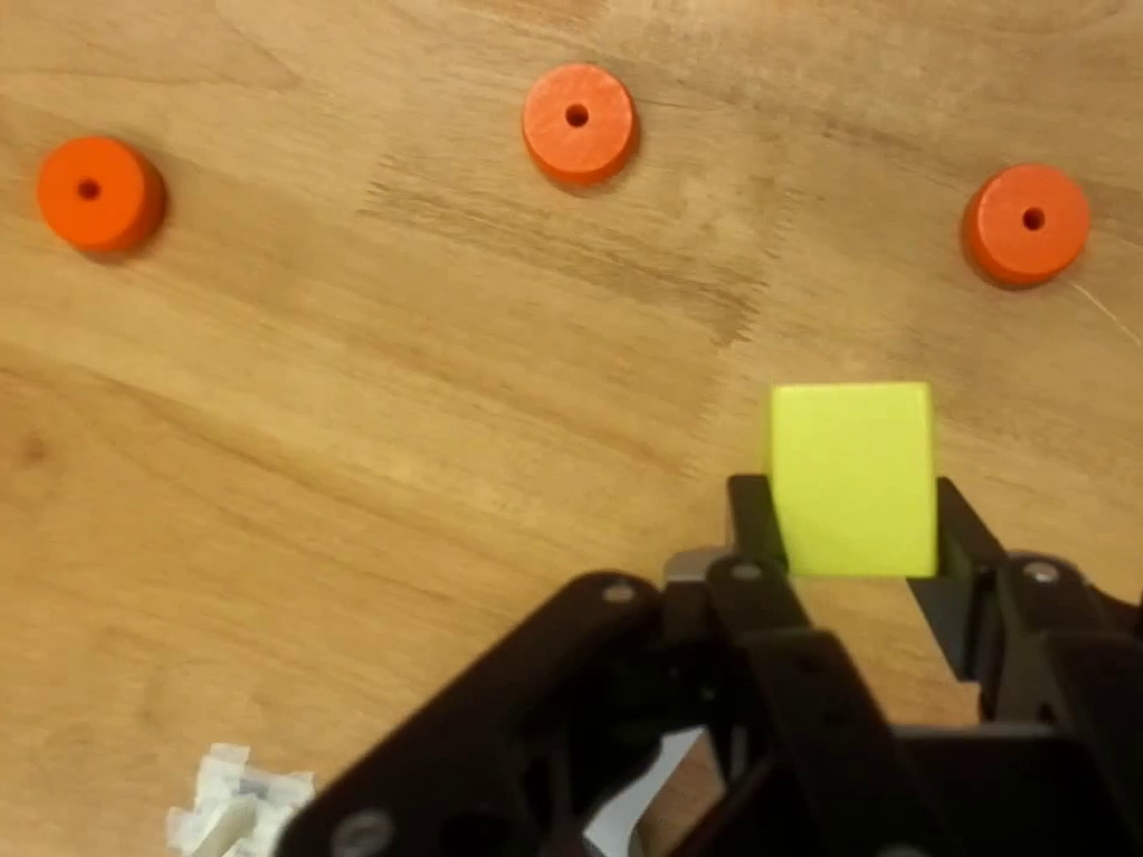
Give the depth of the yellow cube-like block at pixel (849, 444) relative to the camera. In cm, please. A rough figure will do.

15

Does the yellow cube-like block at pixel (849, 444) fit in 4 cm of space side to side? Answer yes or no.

yes

